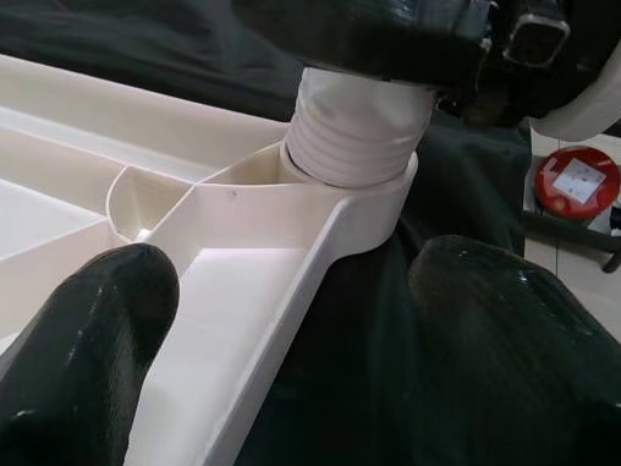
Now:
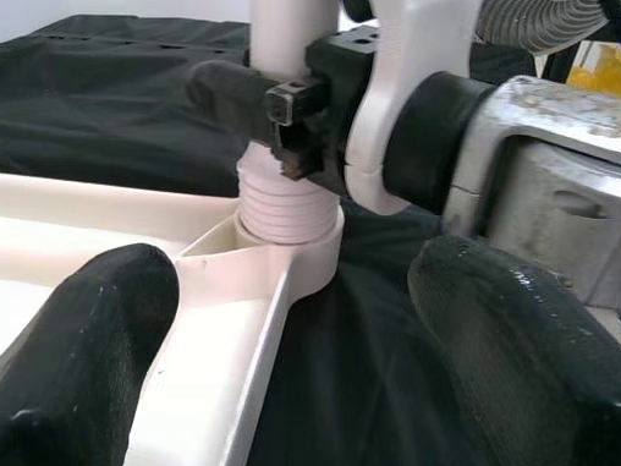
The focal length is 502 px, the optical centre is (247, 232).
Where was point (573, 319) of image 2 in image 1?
on the gripper
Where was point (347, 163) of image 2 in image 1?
moved
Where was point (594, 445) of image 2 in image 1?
on the gripper
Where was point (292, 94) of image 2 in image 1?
moved
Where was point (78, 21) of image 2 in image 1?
out of view
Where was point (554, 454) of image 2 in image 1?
on the gripper
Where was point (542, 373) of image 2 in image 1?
on the gripper
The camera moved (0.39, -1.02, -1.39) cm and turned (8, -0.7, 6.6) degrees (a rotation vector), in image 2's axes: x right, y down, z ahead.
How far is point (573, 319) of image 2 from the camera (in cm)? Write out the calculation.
Match in image 1: it moves with the camera, so can't triangulate
Estimated depth ≈ 6.5 cm
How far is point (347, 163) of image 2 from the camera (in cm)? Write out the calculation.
Match in image 1: it moved, so can't triangulate
Estimated depth ≈ 16.7 cm
